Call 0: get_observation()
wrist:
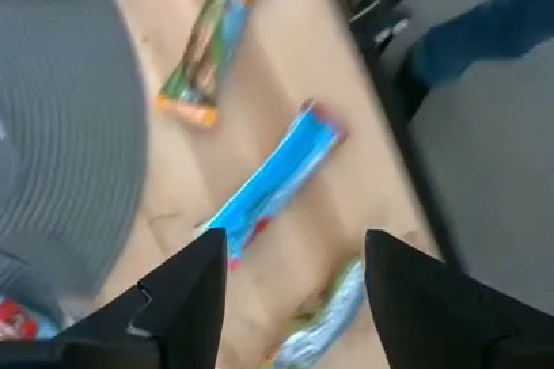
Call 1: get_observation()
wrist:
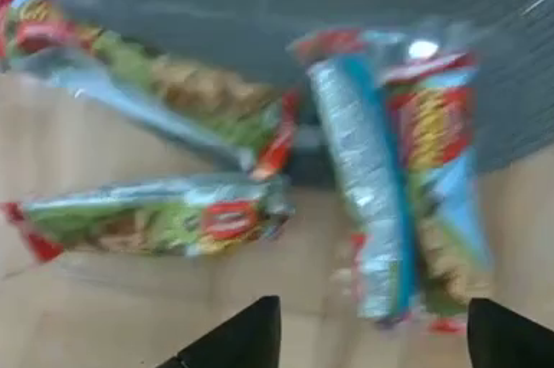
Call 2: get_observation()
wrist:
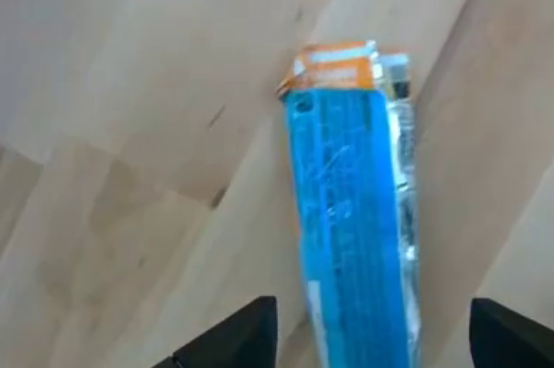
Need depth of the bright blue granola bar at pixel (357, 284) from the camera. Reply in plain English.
Approximately 12.5 cm.
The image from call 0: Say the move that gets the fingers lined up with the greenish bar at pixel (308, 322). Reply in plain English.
Needs 2.5 cm to the right and 14.5 cm down to point at the greenish bar at pixel (308, 322).
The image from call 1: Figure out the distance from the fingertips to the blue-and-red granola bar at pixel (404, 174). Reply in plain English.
About 9.7 cm straight-line.
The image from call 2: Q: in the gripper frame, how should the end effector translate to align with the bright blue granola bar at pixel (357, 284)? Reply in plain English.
It needs 0.3 cm to the left and 0.1 cm up.
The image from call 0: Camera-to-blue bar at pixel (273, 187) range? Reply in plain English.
28.8 cm, roughly.
